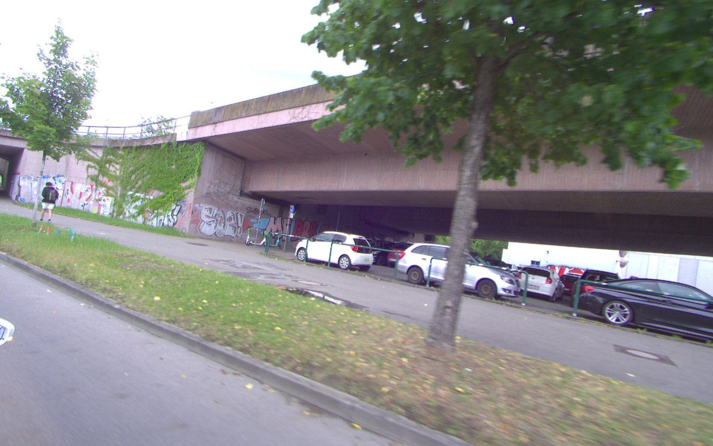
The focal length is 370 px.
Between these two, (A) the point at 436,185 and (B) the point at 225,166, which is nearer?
(A) the point at 436,185

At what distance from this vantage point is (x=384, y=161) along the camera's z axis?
18.5 m

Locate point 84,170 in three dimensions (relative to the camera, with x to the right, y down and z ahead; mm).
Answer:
(-21493, -4735, 28751)

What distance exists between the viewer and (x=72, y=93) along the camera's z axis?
12.6 meters

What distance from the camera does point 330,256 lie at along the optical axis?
14.7 m

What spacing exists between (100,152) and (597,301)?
33068 mm

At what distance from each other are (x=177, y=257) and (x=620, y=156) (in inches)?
451

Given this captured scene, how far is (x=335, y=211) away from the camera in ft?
105

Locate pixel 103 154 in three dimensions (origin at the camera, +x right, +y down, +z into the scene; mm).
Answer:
(-19445, -5763, 28023)

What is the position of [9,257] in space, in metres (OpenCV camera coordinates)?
(-7.22, 0.48, 7.59)

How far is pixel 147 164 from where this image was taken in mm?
25273

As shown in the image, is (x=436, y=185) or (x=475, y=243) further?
(x=436, y=185)

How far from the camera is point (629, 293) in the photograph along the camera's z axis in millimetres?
9550

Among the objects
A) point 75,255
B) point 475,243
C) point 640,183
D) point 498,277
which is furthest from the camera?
point 640,183

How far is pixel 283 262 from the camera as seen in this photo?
1466cm

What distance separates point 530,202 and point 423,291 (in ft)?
26.7

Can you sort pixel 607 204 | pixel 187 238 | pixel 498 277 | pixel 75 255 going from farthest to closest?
pixel 187 238 > pixel 607 204 > pixel 498 277 > pixel 75 255

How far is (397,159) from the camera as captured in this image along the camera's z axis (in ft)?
58.9

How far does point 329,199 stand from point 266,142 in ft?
17.8

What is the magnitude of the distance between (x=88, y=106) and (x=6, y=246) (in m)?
6.09

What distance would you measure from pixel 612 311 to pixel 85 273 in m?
12.1

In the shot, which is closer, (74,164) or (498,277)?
(498,277)

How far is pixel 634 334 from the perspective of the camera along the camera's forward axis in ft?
27.8
